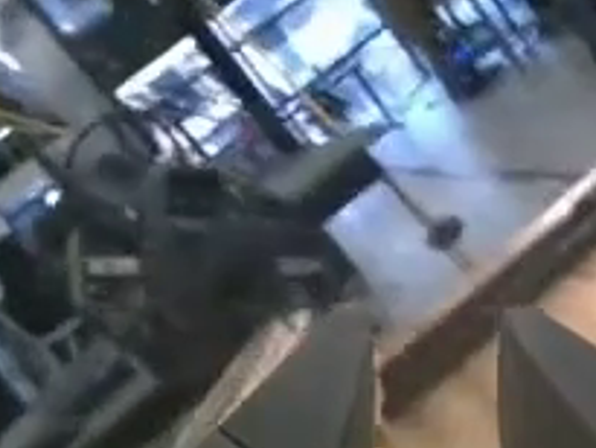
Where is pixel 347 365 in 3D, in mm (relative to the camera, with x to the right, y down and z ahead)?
(5, 13, 87)

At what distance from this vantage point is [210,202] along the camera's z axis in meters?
0.677

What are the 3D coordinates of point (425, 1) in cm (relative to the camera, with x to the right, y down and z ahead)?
(73.7, -127.3, 530.2)

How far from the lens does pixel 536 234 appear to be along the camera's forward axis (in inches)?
35.61

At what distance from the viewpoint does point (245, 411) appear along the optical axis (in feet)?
0.253

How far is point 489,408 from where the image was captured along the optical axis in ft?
2.257

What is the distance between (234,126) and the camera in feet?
16.341

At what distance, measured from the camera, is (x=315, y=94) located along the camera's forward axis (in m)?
5.495

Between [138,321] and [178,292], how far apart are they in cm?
6.4

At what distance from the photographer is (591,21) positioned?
5.028 meters

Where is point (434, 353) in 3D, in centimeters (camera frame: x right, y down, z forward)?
(11.9, 11.1, 81.2)

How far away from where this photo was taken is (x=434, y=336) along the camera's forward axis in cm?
85.0

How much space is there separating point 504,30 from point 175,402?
4378 mm

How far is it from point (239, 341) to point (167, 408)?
607 millimetres

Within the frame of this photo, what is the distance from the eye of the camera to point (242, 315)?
0.661m
